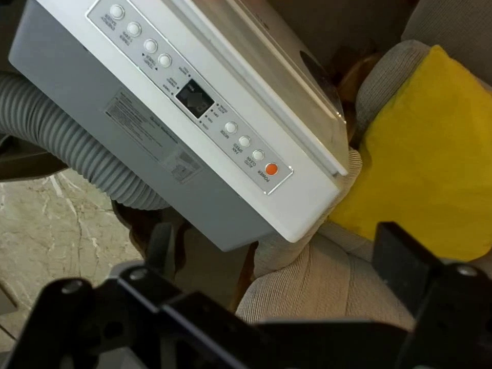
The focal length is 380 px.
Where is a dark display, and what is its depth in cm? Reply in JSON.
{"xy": [192, 96], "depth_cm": 46.2}
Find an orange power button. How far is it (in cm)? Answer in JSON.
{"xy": [271, 167], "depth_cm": 49.4}
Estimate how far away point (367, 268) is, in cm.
103.5
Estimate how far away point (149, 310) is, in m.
0.099
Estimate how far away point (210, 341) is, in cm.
8.1
